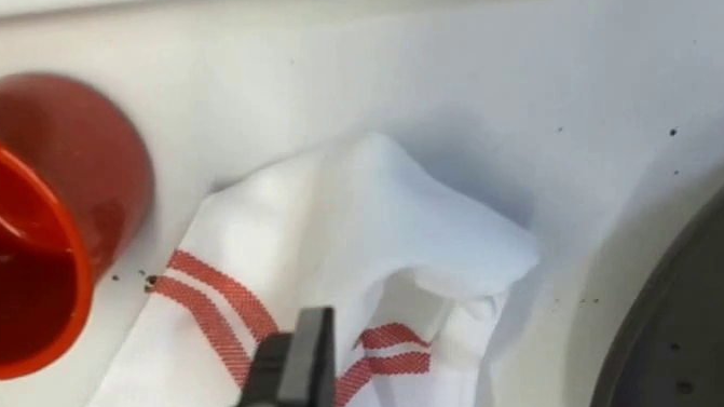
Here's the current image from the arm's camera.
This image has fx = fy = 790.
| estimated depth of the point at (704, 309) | 31.4 cm |
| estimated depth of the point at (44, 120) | 27.0 cm |
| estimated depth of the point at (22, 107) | 26.9 cm |
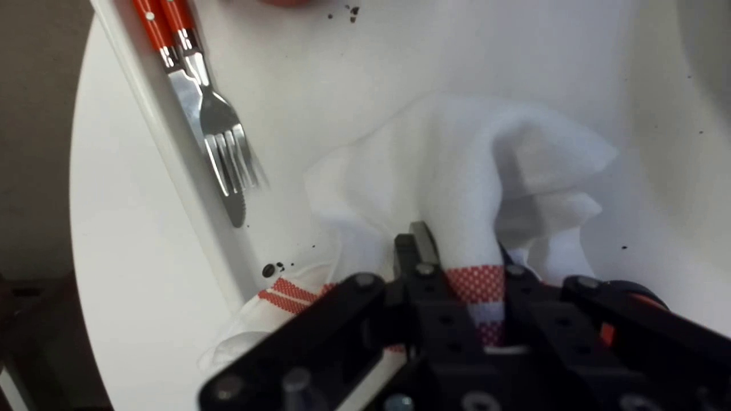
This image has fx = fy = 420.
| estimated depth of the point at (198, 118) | 28.4 cm |
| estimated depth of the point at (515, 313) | 11.2 cm |
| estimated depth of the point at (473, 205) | 13.8 cm |
